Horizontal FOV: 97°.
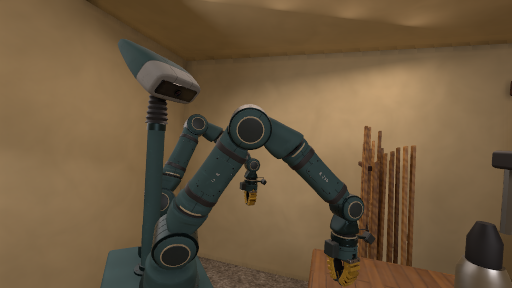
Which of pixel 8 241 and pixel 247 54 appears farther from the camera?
pixel 247 54

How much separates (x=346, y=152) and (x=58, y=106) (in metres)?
2.388

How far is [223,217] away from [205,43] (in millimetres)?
1924

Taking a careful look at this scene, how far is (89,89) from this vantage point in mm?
1726

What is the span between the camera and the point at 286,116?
248.7cm

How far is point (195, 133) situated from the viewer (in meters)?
1.028

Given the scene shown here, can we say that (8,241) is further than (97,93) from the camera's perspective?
No

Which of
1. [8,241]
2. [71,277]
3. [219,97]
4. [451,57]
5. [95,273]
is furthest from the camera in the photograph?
[219,97]

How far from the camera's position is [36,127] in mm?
1427

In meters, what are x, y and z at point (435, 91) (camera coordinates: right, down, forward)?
(1.633, -0.478, 2.084)

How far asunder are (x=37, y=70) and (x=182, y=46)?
1288mm

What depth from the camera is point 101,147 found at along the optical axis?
1846 millimetres

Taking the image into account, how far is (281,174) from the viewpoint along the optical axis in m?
2.500

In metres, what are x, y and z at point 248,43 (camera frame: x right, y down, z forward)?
(-0.073, -0.984, 2.242)

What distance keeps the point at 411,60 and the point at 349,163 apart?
1115 mm

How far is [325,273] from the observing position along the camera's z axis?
3.469 ft

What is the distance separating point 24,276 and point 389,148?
2921 millimetres

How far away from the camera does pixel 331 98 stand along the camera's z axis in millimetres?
2350

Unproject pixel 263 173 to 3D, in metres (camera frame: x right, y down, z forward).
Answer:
(0.084, 0.330, 2.560)

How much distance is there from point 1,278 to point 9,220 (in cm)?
32.8

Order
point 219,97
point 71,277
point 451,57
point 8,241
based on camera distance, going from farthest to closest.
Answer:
point 219,97, point 451,57, point 71,277, point 8,241

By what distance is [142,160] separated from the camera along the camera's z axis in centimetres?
226.7

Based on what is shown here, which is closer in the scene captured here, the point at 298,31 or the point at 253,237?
the point at 298,31
